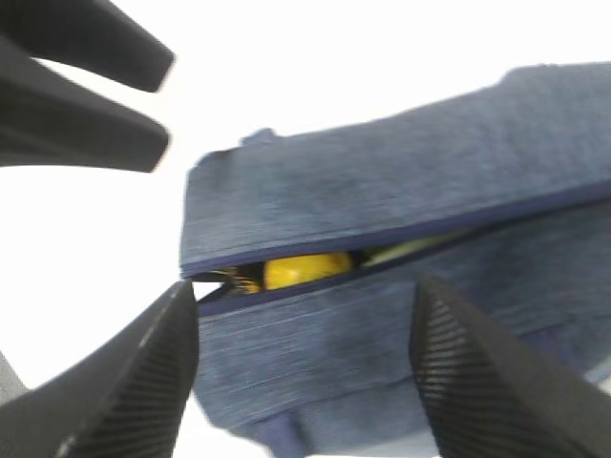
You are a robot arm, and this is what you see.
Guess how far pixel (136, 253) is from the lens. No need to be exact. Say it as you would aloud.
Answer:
Four hundred thirty-nine millimetres.
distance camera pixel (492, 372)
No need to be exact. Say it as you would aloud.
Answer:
Seventy-seven millimetres.
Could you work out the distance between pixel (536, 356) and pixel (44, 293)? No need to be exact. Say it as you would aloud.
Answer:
Four hundred sixty-nine millimetres.
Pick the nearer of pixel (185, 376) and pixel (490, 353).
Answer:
Pixel (490, 353).
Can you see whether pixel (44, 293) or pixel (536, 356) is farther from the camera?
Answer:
Pixel (44, 293).
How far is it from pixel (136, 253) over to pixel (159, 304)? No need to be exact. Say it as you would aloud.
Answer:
Three hundred sixty-two millimetres.
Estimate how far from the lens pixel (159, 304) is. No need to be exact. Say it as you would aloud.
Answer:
One hundred millimetres.
